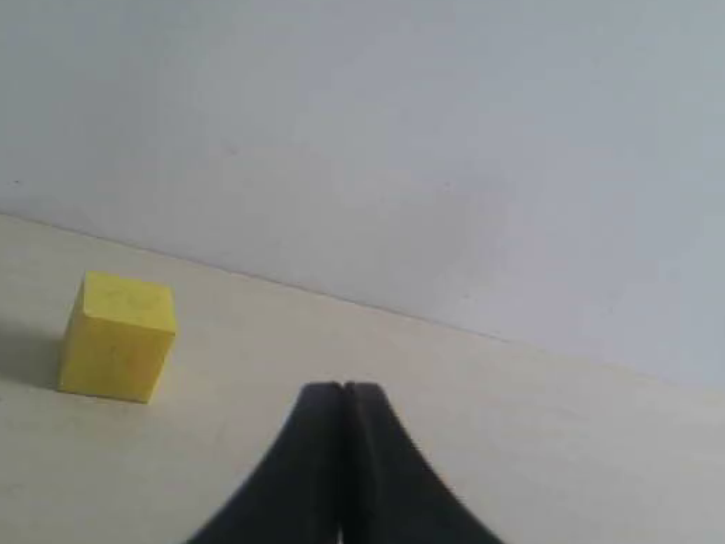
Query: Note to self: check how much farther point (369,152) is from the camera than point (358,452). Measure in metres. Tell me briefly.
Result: Just about 0.59 metres.
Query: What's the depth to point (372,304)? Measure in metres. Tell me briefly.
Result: Depth: 0.78 metres.
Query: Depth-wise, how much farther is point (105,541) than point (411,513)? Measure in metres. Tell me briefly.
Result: Roughly 0.28 metres.
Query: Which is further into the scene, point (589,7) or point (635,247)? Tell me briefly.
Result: It would be point (635,247).
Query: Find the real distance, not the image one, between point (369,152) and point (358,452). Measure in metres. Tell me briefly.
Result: I get 0.61 metres.
